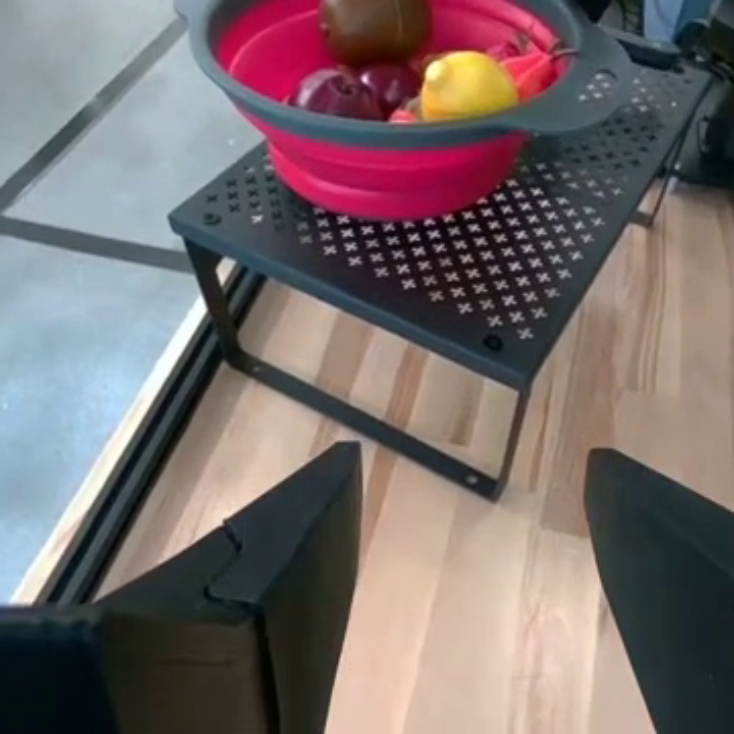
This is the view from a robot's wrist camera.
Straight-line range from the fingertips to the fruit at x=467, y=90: 229 millimeters.
